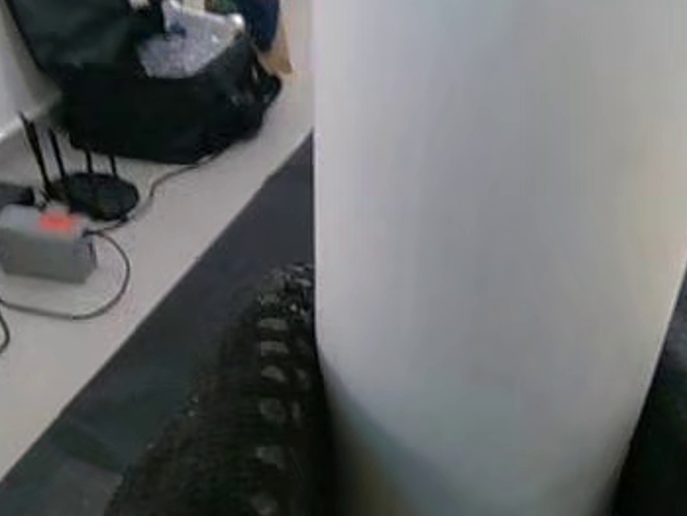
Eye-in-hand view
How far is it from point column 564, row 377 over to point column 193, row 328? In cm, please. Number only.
27.1
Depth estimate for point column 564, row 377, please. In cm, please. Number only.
6.3
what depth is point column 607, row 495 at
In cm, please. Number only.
7.5
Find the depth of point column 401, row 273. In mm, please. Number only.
63
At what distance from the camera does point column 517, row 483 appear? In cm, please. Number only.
6.9
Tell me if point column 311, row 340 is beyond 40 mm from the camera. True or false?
True.
